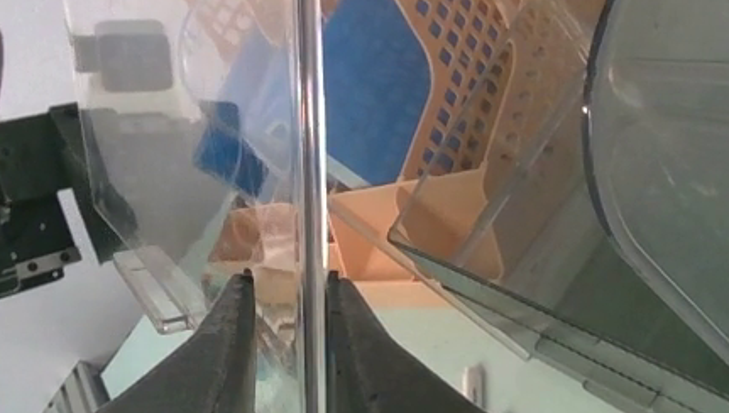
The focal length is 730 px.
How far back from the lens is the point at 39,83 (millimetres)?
It's 900 millimetres away.
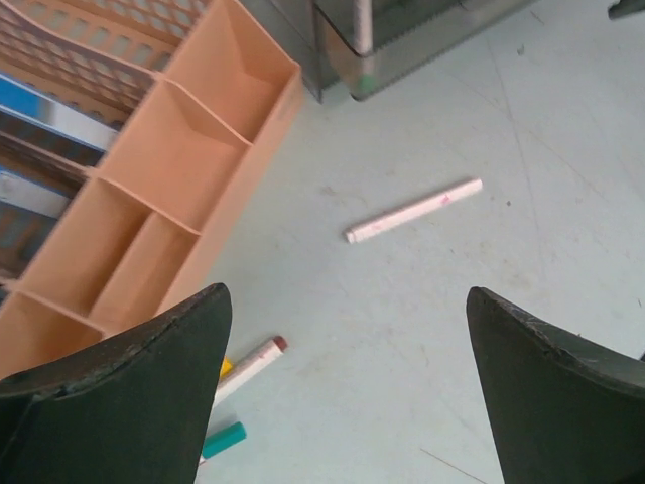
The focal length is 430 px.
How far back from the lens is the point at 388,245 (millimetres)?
It's 351 millimetres away.
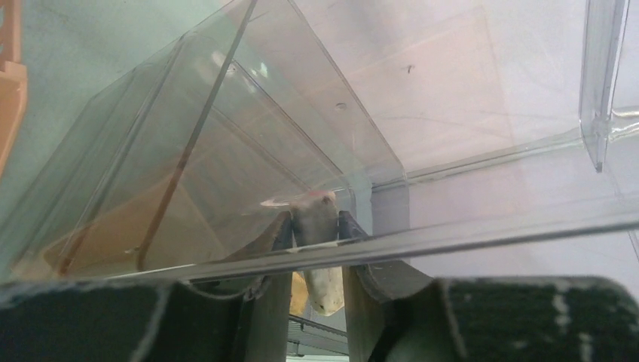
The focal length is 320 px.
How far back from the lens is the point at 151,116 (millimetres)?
It's 161 millimetres away.
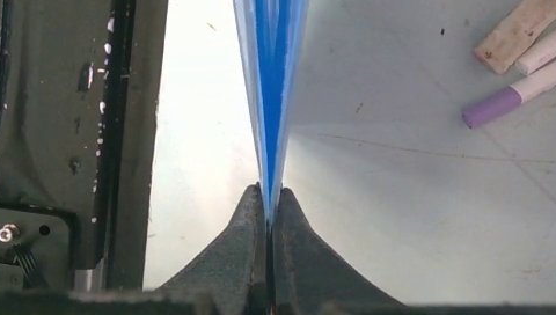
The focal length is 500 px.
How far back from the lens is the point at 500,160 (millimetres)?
It's 290 millimetres away.
